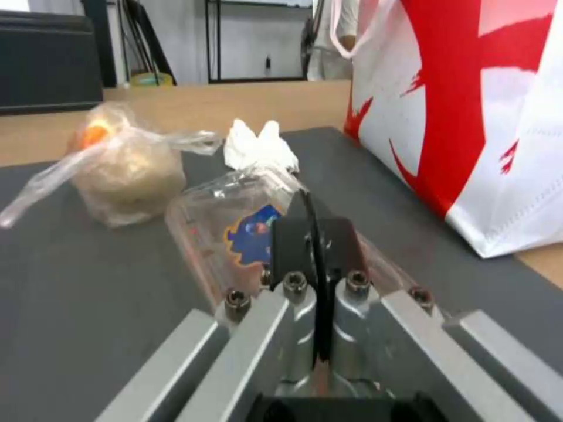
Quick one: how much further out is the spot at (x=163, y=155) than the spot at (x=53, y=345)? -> 70 mm
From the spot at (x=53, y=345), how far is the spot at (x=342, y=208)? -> 256 mm
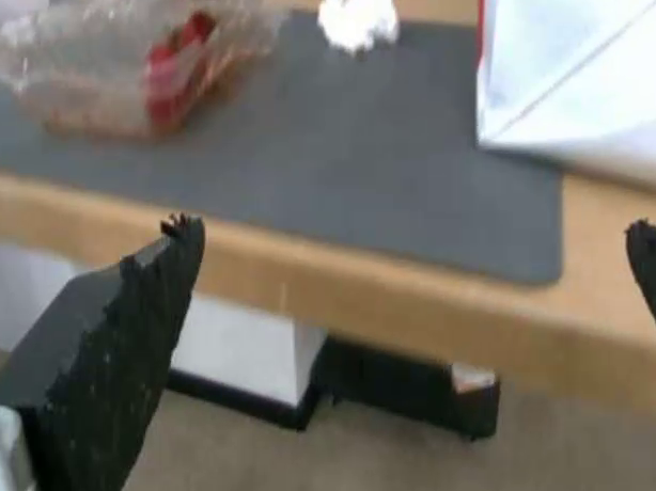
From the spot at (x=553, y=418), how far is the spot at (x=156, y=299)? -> 1325 mm
